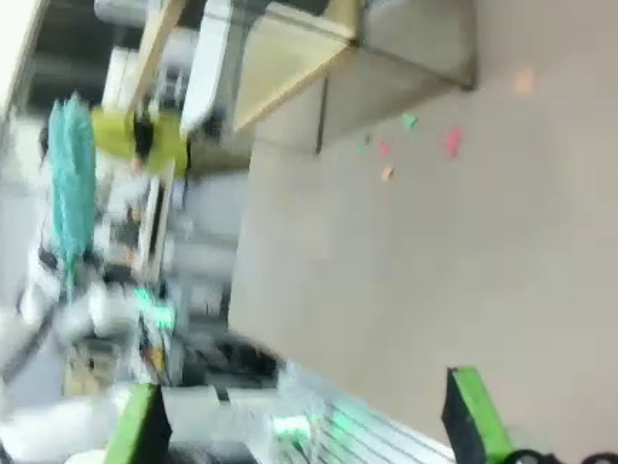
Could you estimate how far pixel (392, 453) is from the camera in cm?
Roughly 79.3cm
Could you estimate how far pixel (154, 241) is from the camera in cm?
Roughly 238.5cm
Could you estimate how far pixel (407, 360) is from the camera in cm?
Roughly 59.3cm
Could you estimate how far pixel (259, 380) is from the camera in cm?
Roughly 253.1cm
